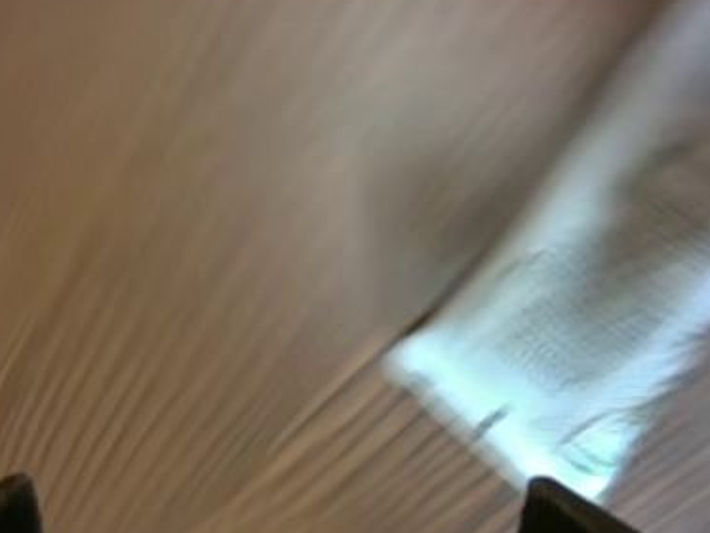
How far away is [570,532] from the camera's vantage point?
8.1cm

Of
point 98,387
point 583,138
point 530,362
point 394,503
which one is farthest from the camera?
point 98,387

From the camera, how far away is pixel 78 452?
0.27 metres

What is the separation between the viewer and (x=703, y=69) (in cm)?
17.9

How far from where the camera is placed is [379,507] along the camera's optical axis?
240mm

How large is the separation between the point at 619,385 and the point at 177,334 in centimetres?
15.9

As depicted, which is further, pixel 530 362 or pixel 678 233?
pixel 530 362

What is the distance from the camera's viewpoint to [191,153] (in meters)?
0.22

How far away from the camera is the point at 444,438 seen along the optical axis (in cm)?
22.6

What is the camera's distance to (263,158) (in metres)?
0.21

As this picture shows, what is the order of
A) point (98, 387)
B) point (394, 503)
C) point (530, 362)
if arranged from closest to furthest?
point (530, 362) → point (394, 503) → point (98, 387)

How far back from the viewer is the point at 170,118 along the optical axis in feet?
0.71

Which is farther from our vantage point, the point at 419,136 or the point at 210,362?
the point at 210,362

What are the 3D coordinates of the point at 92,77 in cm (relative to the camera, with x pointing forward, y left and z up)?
(22.1, 9.8, 7.1)

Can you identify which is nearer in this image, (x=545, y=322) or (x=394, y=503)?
(x=545, y=322)

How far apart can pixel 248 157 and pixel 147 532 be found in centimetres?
18.3

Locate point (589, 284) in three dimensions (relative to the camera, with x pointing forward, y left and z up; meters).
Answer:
(0.200, -0.071, -0.006)

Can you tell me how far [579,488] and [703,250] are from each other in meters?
0.09

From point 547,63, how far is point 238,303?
0.13m

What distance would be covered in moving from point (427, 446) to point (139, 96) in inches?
6.50

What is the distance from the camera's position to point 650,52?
0.18 meters

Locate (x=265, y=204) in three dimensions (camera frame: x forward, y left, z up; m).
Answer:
(0.218, 0.032, 0.022)

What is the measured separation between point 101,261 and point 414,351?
5.07 inches
